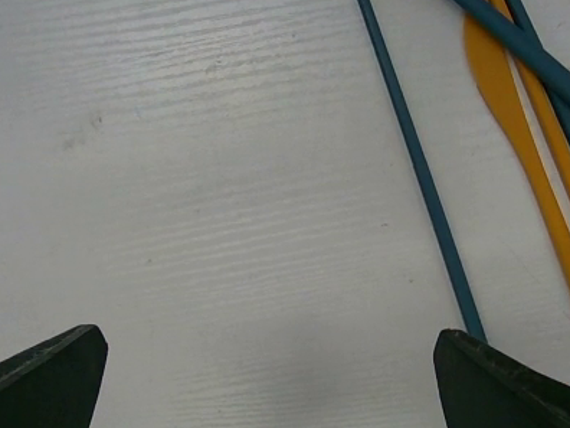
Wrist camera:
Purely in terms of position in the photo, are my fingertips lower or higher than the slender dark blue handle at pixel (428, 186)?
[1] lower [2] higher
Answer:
1
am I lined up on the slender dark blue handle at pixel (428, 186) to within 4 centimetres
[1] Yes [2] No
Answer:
2
